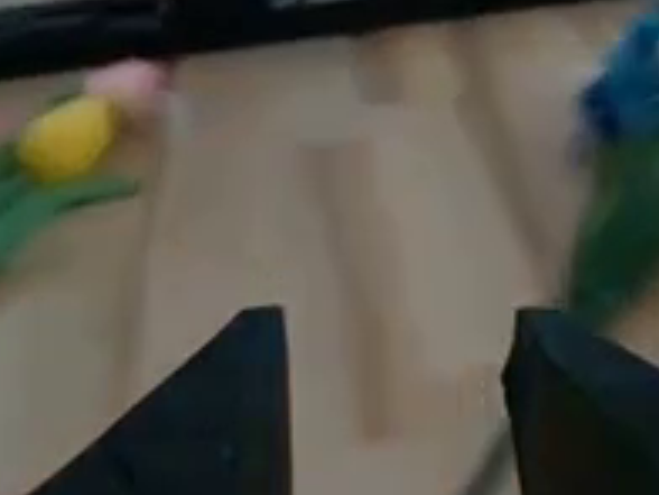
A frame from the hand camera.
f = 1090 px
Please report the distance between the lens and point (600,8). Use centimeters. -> 58.5 cm from the camera.
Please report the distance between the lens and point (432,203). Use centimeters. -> 42.6 cm from the camera.
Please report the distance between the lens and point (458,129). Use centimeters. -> 47.9 cm from the camera.
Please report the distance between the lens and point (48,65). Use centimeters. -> 59.3 cm from the camera.
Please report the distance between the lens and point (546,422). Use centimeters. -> 9.5 cm from the camera.
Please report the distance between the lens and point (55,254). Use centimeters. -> 42.6 cm from the camera.
